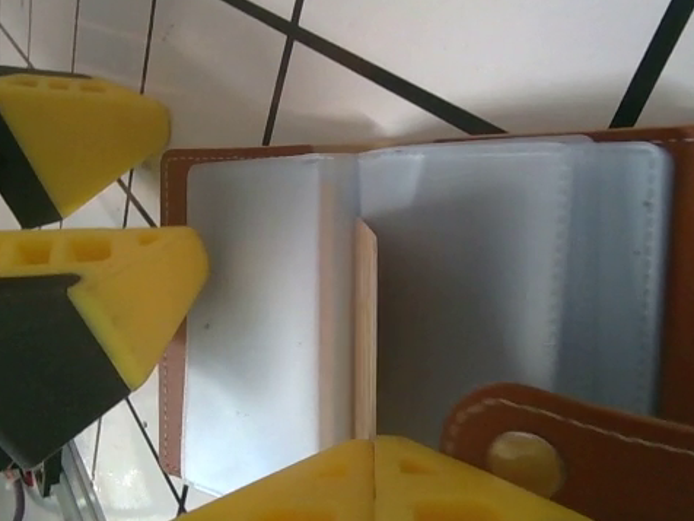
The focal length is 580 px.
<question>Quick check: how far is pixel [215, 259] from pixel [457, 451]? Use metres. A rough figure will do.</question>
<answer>0.09</answer>
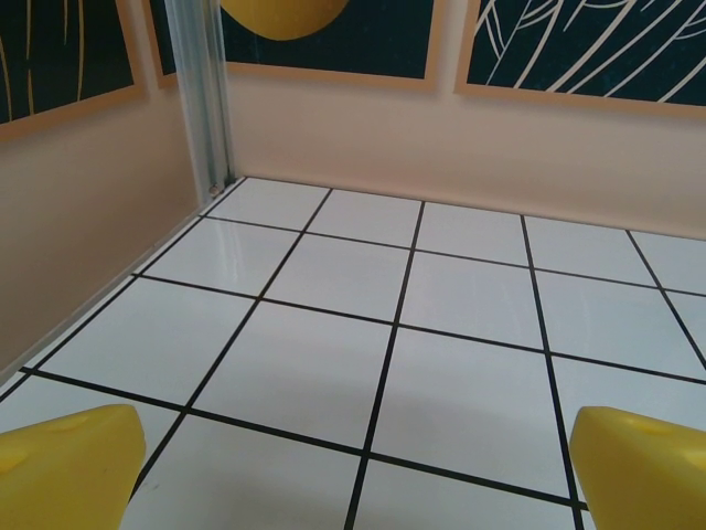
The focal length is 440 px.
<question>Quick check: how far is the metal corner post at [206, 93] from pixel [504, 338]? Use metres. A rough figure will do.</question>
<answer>0.38</answer>
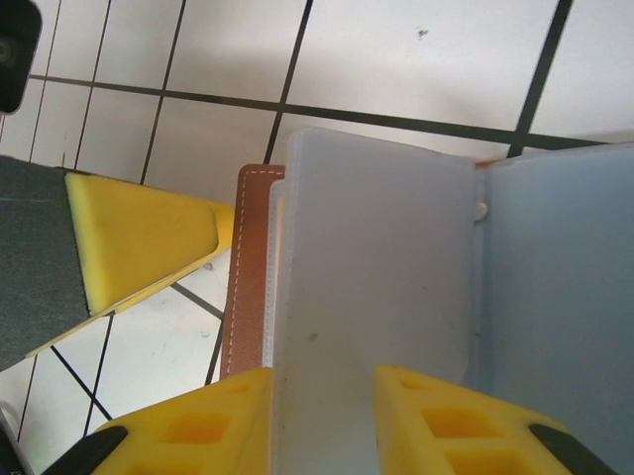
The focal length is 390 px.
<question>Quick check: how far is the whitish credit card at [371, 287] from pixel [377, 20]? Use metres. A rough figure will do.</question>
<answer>0.11</answer>
